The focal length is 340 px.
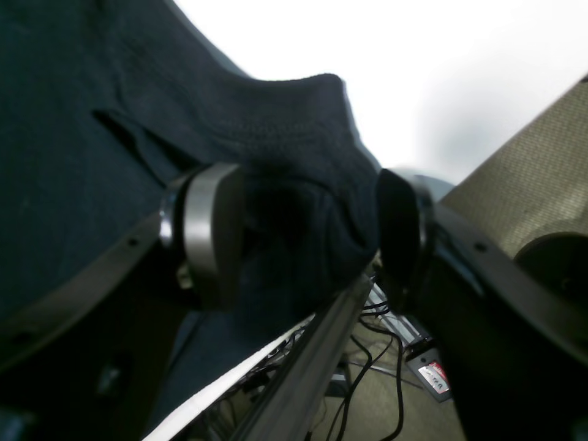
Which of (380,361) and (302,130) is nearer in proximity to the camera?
(302,130)

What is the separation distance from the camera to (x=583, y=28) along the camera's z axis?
0.332 feet

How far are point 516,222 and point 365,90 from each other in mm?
781

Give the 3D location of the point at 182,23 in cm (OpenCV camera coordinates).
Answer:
(-4.6, -8.1, 14.0)

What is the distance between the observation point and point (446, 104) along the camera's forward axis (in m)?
0.120

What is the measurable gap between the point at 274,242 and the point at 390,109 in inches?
2.69

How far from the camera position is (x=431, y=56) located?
4.68 inches

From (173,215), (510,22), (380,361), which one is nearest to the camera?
(173,215)

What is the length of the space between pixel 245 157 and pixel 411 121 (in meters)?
0.064

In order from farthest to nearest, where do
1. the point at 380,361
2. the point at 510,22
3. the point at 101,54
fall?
the point at 380,361
the point at 101,54
the point at 510,22

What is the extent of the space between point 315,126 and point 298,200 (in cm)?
2.7

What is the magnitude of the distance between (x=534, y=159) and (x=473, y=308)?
0.818 m

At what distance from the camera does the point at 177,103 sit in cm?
13.6

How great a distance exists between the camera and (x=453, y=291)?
7.5 cm

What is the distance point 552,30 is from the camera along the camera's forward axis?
10.4 cm

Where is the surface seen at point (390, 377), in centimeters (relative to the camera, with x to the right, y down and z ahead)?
(27.4, 44.6, 94.0)

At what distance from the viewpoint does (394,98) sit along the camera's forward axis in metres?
0.126

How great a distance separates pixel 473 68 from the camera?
11.5cm

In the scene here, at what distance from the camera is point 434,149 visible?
12.5cm

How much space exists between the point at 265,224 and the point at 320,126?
0.139ft

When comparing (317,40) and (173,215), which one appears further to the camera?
(317,40)

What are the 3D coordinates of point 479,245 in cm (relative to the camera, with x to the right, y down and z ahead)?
(4.2, 0.6, 7.5)
